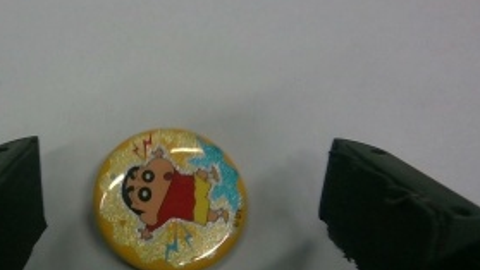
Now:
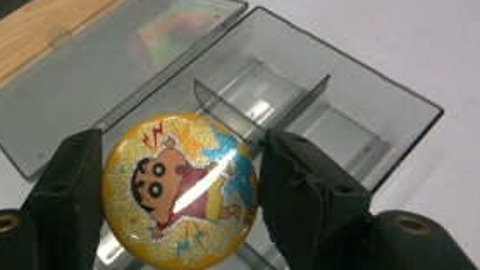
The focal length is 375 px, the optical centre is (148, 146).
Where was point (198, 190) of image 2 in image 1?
moved
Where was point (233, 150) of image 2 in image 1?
moved
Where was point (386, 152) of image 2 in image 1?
out of view
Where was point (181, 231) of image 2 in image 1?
moved
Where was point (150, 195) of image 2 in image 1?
moved
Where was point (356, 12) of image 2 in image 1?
out of view
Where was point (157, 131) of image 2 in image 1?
moved
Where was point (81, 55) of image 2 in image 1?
out of view
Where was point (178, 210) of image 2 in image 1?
moved
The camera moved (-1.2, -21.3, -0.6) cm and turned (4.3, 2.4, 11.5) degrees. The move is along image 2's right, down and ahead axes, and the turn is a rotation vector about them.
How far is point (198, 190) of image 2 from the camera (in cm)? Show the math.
In image 1: it moved, so can't triangulate
Estimated depth: about 9.0 cm
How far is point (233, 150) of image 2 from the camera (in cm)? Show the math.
In image 1: it moved, so can't triangulate
Estimated depth: about 9.3 cm
